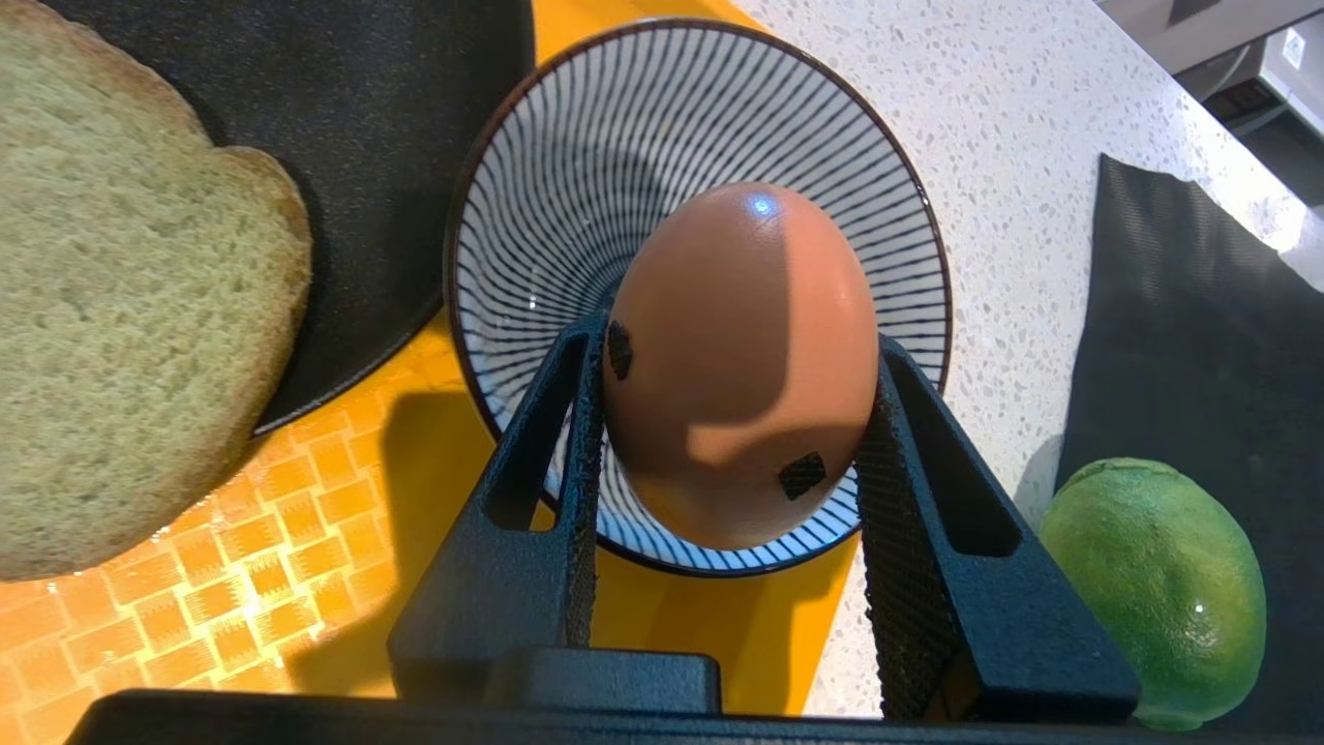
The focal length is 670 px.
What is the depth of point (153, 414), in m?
0.121
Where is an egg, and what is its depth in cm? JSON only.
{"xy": [742, 332], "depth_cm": 8.9}
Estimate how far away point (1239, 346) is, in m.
0.314
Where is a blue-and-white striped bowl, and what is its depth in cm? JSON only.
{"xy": [683, 107], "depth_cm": 15.6}
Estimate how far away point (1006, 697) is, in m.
0.063
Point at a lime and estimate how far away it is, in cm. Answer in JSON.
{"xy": [1146, 544], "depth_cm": 20.7}
